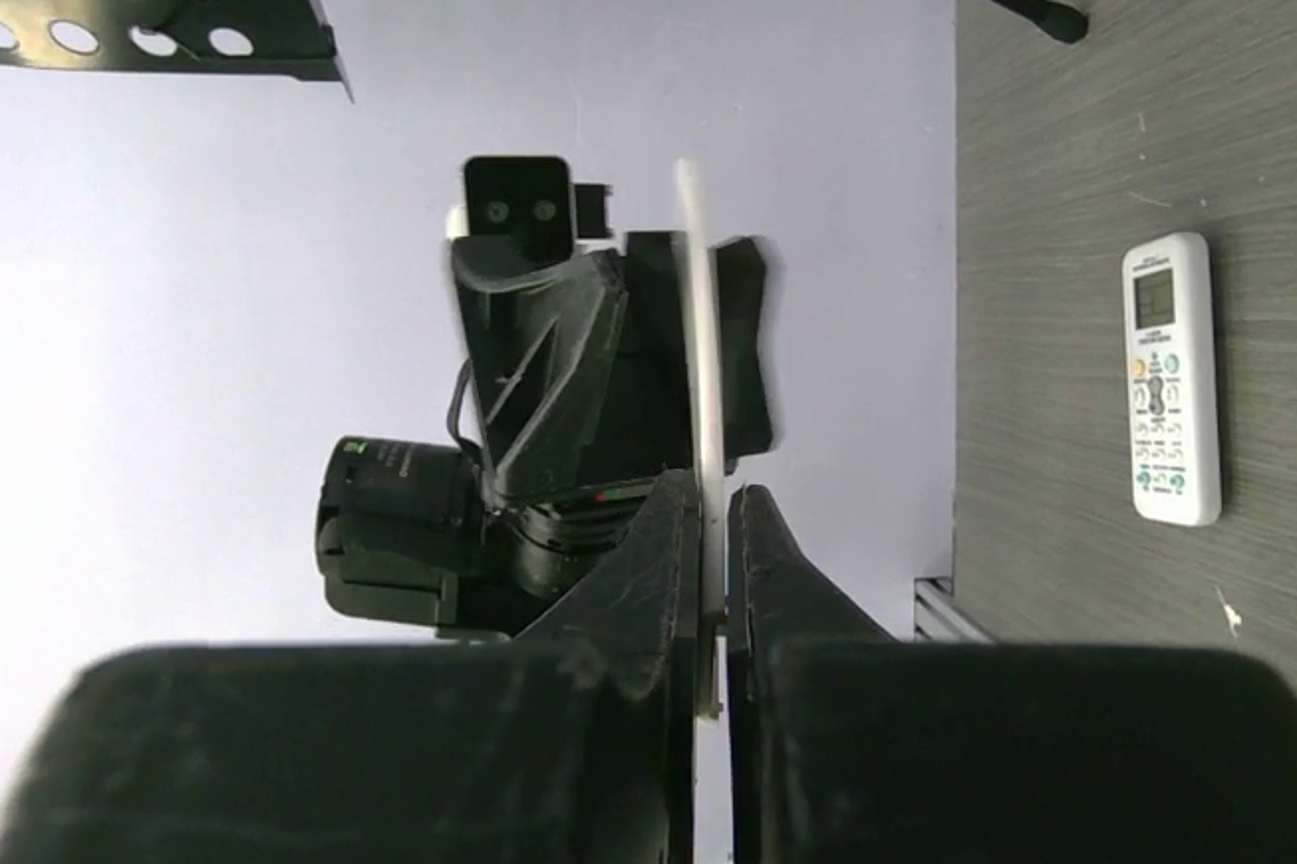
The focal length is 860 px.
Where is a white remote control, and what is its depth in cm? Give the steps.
Pixel: (1168, 283)
Edge pixels: (1164, 238), (1178, 523)
Span in the image = sqrt((1178 - 1164)^2 + (523 - 238)^2) = 285 px
Real span: about 13.0 cm
Distance from the camera = focal length * real span / span in the image = 860 * 13.0 / 285 = 39.2 cm
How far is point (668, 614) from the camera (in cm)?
8.7
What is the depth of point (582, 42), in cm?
69.3
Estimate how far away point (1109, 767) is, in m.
0.032
